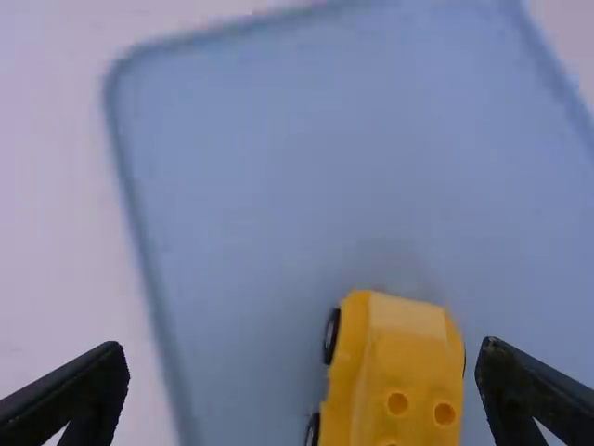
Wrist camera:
3D distance between point (49, 130) and point (150, 291) (centimetres): 12.2
range to point (295, 165) (centimetres): 21.5
depth to point (49, 130) (centimetres): 22.2
est. distance point (378, 268) to point (222, 275) (centimetres): 8.5
depth at point (378, 268) (centimetres): 20.0
lens-to-point (269, 191) distance (centimetres): 21.0
